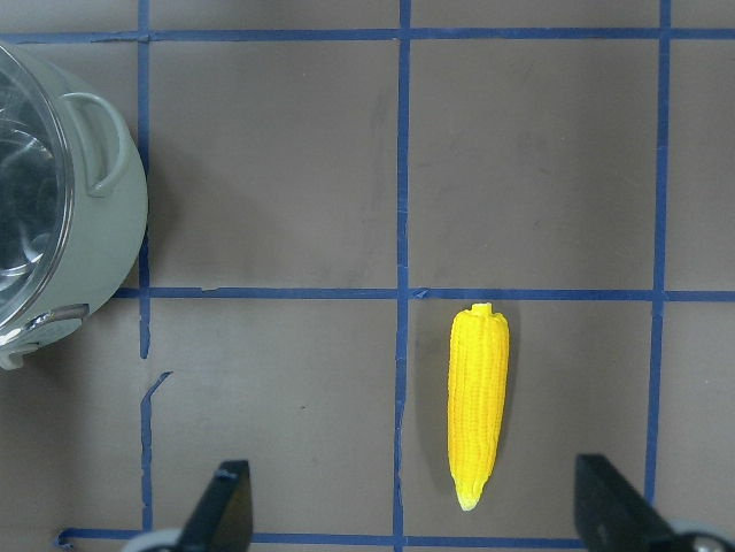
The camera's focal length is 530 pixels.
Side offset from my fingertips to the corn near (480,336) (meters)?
0.080 to the right
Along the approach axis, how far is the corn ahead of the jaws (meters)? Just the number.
0.295
